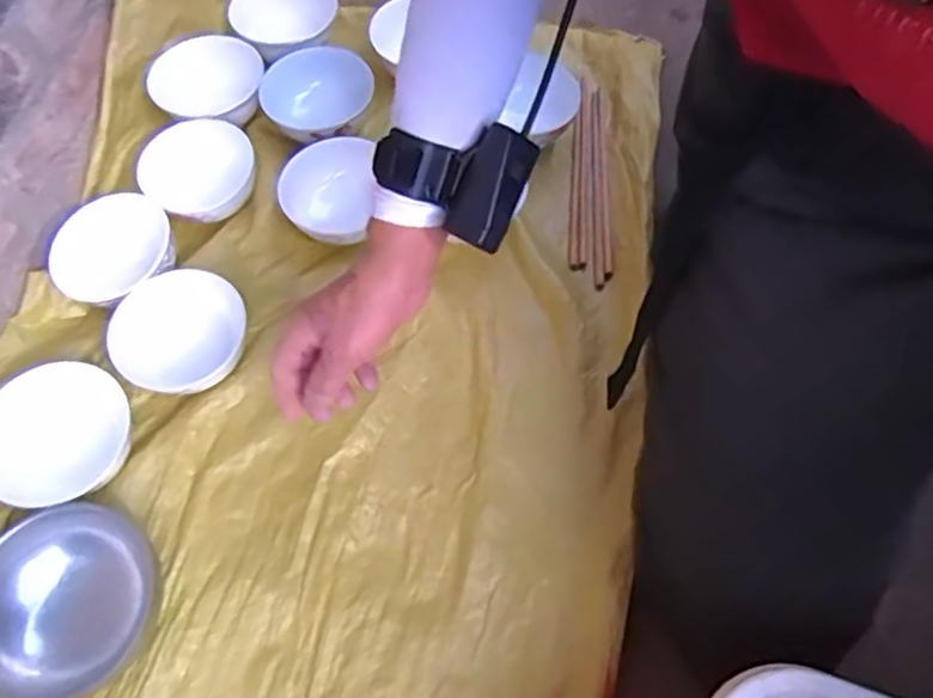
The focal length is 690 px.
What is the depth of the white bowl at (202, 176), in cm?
66.6
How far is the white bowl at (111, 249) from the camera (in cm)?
62.1
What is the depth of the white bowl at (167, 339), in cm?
60.2
